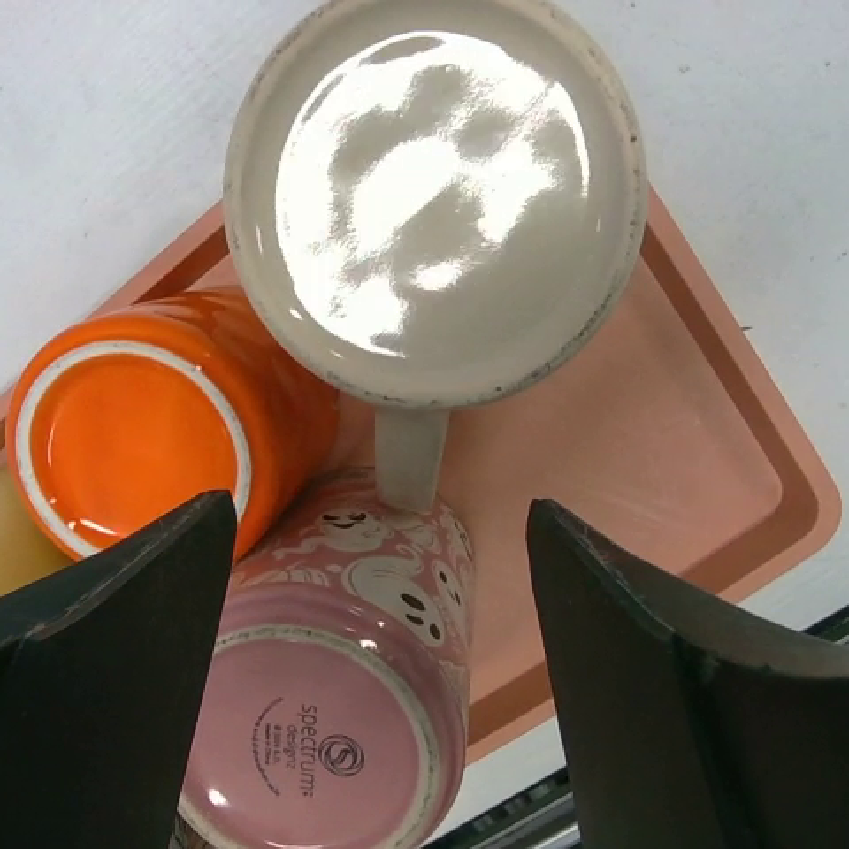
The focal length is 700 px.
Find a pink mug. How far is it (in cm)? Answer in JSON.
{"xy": [329, 743], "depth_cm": 17.5}
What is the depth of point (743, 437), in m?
0.26
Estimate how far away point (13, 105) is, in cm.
27.6
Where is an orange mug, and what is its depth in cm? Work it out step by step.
Location: (168, 398)
Endpoints: (66, 331), (261, 537)
Size in pixels = √((261 − 66)² + (537 − 331)²) = 284 px
Physical size ≈ 7.8 cm
Distance from the camera = focal length × physical size ÷ size in pixels = 700 × 7.8 ÷ 284 = 19.2 cm
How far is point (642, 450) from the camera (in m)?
0.27
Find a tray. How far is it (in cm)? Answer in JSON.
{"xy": [664, 434], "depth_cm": 26.5}
